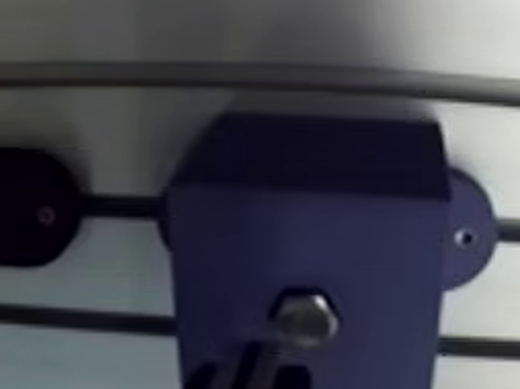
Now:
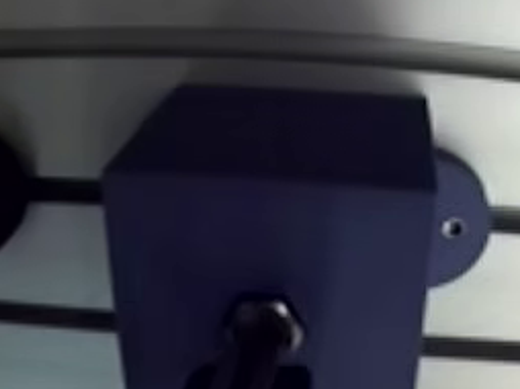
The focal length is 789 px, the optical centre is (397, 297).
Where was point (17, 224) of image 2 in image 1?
[72, 236]
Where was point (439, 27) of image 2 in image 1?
[448, 61]
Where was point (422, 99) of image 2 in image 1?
[436, 124]
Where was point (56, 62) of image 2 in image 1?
[110, 92]
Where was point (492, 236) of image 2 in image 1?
[499, 245]
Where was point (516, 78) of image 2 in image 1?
[518, 105]
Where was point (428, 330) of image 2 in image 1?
[444, 331]
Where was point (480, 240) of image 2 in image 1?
[488, 249]
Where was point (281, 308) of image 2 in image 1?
[318, 302]
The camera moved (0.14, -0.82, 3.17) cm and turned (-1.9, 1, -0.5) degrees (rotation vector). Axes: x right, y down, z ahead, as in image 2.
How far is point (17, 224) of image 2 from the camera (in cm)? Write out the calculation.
Match in image 1: (72, 236)
Lens distortion: too large to triangulate
Depth: about 23.8 cm
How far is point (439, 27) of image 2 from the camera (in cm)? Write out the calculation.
Match in image 1: (448, 61)
Lens distortion: too large to triangulate
Depth: about 21.4 cm
